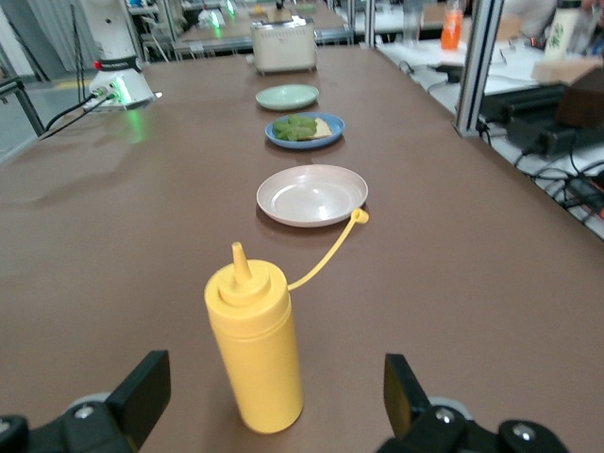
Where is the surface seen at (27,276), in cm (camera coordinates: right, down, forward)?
(-42.1, 7.5, 55.1)

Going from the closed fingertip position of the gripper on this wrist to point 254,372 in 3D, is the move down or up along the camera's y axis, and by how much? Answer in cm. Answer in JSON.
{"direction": "down", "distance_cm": 4.9}

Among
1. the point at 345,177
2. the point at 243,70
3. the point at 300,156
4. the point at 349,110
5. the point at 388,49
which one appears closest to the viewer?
the point at 345,177

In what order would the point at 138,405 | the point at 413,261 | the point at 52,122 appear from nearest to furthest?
the point at 138,405, the point at 413,261, the point at 52,122

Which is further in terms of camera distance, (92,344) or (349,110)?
(349,110)

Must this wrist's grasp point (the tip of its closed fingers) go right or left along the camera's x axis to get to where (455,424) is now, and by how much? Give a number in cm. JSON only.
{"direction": "right", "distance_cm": 5.3}

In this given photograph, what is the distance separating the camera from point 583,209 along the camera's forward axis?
59.3cm

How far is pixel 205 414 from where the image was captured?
0.359 m

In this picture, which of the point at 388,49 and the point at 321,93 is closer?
the point at 321,93

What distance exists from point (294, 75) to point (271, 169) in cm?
80.6

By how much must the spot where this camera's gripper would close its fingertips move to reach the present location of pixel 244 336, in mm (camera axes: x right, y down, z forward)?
(-30, 15, 88)

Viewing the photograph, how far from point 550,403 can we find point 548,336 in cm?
8.4

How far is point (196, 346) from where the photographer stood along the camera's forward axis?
1.400 feet

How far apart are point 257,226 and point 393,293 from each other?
0.259 meters

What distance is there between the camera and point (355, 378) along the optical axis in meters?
0.377

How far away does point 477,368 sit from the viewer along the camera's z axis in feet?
1.234

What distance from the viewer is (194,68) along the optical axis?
1698 mm

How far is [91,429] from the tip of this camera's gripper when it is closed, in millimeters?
81

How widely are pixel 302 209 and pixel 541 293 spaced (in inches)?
14.67

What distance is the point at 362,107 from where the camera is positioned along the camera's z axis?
107.3 cm

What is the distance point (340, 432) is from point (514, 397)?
17.2 centimetres

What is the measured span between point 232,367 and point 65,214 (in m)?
0.595

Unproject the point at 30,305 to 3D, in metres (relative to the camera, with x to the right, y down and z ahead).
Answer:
(-0.380, 0.107, 0.502)

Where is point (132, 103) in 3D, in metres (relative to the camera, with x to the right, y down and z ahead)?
(-0.582, -0.423, 1.231)

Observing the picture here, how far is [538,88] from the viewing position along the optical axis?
3.065 feet

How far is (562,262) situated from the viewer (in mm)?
492

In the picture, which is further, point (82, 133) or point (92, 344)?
point (82, 133)
